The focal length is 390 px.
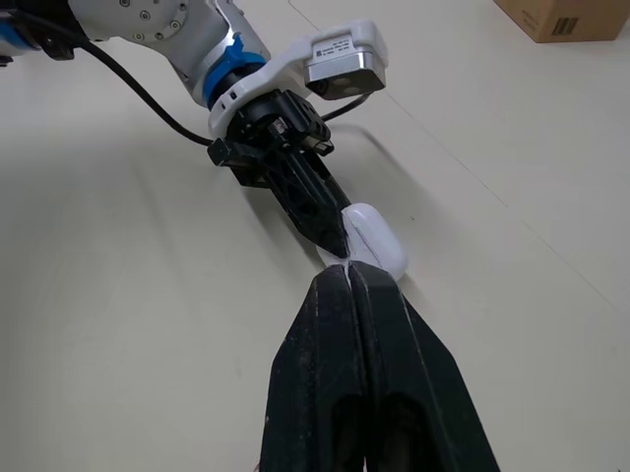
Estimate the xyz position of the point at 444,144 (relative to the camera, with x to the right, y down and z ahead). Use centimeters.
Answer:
(12.2, -8.9, 36.8)

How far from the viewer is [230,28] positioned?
261 millimetres

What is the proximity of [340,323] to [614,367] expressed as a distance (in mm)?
244

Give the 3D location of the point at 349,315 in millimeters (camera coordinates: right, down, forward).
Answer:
(6, 14, 70)

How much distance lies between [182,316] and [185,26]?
19.0 cm

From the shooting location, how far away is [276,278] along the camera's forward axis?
26.5cm

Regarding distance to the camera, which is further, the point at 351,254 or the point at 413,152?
the point at 413,152

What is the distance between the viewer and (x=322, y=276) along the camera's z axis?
0.277 feet

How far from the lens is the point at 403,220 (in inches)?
11.94

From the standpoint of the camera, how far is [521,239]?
0.295 meters

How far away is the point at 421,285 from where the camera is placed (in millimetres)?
262

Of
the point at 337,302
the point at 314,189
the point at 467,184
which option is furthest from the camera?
the point at 467,184

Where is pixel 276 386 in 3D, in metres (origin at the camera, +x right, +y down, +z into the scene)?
(-0.006, 0.024, 0.061)

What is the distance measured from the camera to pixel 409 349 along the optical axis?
64 millimetres

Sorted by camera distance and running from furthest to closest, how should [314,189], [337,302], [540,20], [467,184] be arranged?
[540,20] > [467,184] > [314,189] > [337,302]

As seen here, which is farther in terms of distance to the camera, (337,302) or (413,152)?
(413,152)

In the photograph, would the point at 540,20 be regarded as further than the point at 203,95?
Yes

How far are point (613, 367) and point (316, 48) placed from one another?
0.259m

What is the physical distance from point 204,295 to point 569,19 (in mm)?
549

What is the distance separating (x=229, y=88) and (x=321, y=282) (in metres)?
0.204

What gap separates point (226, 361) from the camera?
23.3 centimetres

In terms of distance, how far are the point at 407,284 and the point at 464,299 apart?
3.8 centimetres

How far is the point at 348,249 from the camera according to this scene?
9.61 inches
